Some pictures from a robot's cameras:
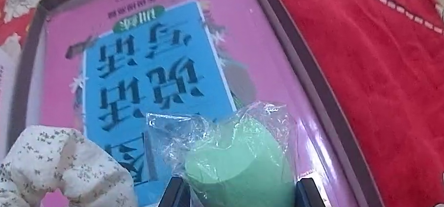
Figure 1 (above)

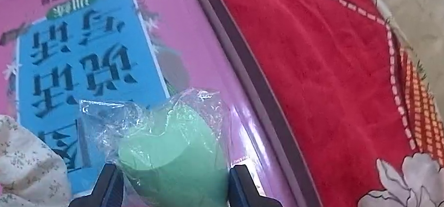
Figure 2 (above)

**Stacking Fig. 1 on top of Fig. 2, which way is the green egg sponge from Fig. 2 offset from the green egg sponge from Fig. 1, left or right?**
Left.

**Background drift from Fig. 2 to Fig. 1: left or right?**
Right.

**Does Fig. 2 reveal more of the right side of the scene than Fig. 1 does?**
Yes.

